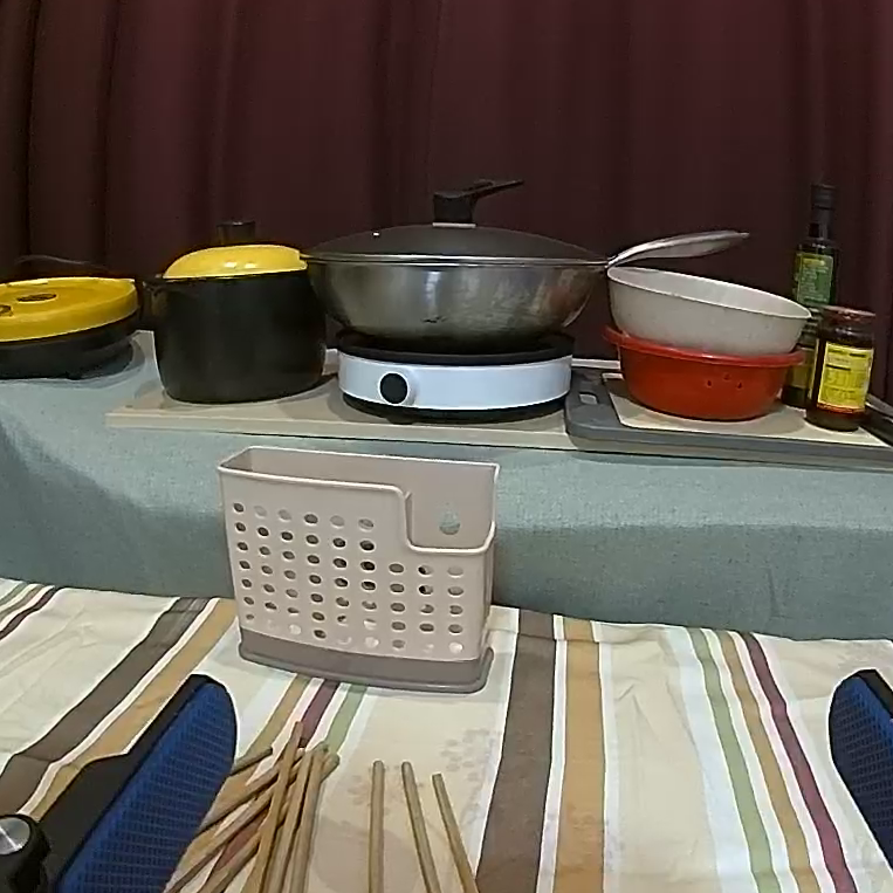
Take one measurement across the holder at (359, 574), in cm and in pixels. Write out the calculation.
Real size ≈ 15.9 cm
Edge pixels: (349, 682), (359, 457)
Apparent size = √((359 - 349)² + (682 - 457)²) = 225 px
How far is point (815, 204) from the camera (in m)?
0.76
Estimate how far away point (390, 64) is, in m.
1.02
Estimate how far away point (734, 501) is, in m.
0.63
